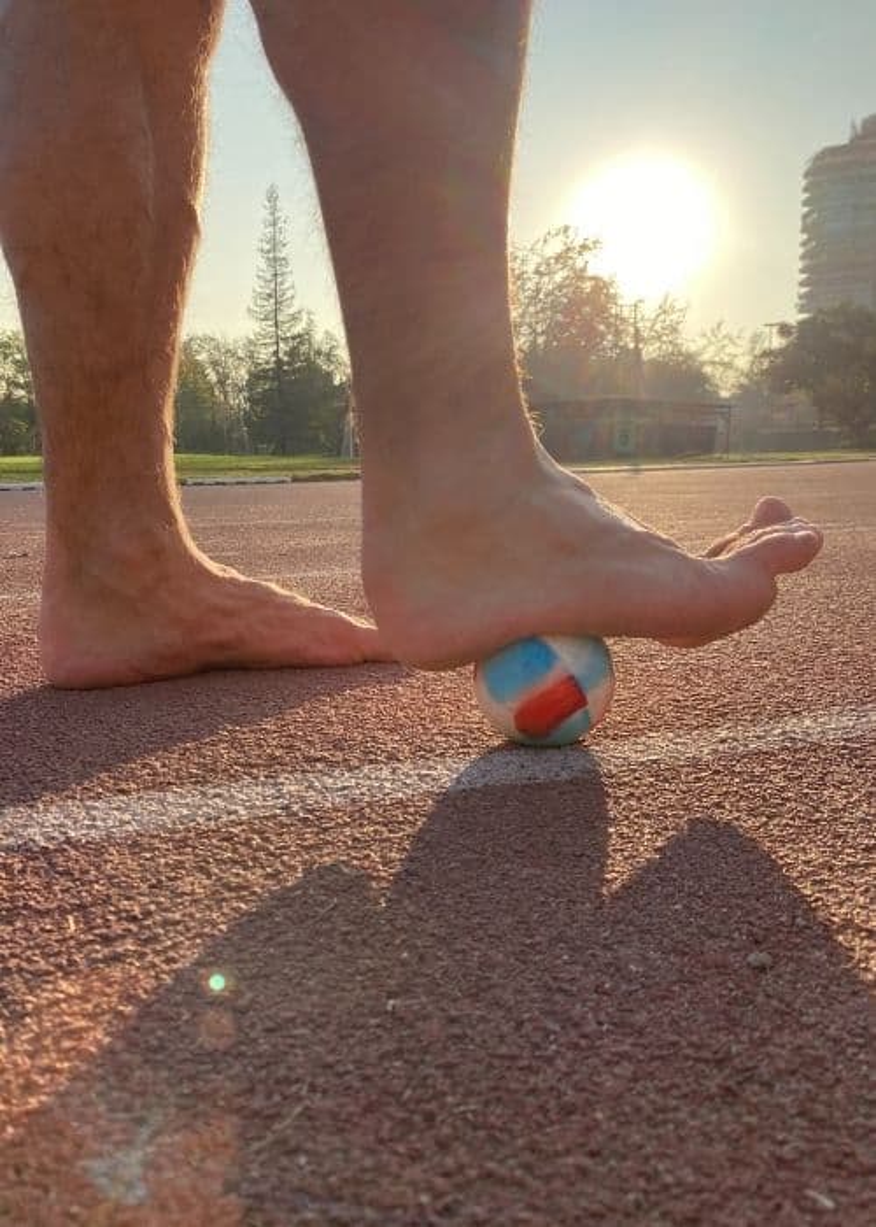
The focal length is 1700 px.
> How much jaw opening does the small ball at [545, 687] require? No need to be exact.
75 mm
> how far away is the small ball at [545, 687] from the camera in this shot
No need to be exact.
911 mm
